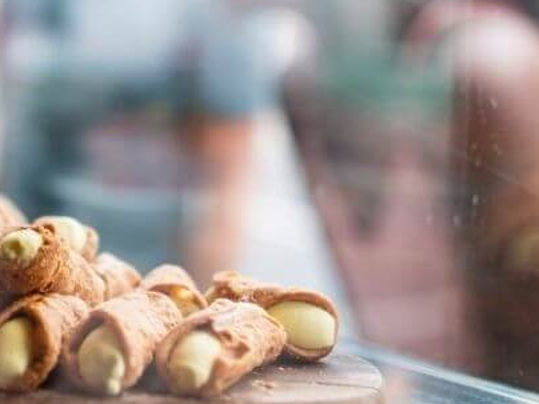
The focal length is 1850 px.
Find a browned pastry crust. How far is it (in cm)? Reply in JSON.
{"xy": [271, 299], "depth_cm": 88.6}
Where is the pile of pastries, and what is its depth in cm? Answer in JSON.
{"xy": [40, 307], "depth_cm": 83.1}
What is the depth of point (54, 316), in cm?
83.0
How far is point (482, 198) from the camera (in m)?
0.967
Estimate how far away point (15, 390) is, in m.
0.819
